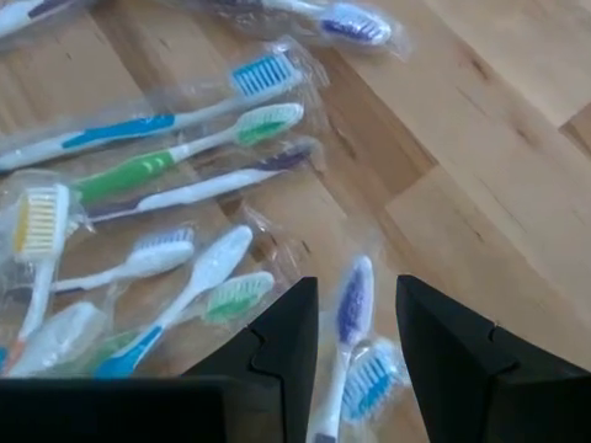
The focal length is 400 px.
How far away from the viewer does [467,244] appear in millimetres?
150

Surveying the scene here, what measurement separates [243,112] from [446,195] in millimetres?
97

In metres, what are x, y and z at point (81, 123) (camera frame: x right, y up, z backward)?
(-0.110, 0.051, -0.215)

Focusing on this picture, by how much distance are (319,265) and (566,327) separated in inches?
3.71

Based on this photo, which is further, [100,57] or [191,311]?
[100,57]

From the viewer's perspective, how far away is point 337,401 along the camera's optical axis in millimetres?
144

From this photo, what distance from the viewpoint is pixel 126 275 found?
178 mm

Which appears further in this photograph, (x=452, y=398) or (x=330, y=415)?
(x=330, y=415)

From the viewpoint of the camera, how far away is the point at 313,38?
0.601 ft

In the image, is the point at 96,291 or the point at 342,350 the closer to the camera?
the point at 342,350

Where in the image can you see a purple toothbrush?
(346, 323)

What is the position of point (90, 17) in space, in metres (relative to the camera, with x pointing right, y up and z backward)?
(-0.113, 0.113, -0.228)

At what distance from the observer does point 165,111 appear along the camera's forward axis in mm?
201

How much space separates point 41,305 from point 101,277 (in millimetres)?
24

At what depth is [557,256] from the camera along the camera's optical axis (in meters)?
0.140

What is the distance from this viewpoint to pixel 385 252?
158 millimetres

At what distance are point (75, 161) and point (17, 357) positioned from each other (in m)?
0.097

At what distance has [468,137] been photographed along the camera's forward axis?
15.8cm
